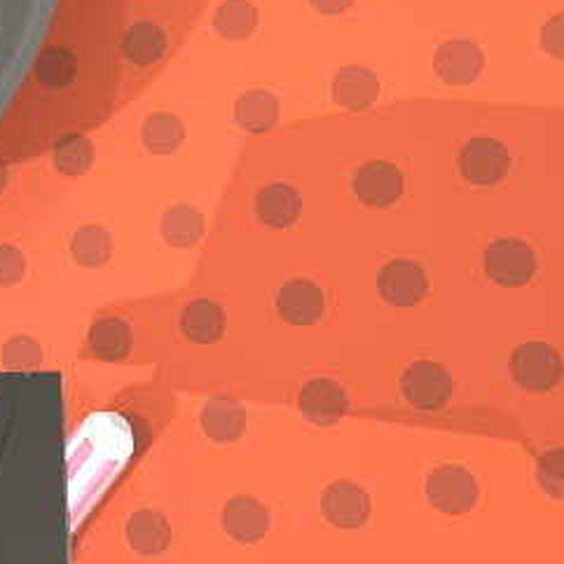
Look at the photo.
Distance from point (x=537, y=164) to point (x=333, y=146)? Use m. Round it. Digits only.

0.04

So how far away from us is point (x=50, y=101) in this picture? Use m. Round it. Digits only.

0.12

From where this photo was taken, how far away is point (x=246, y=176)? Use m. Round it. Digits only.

0.12

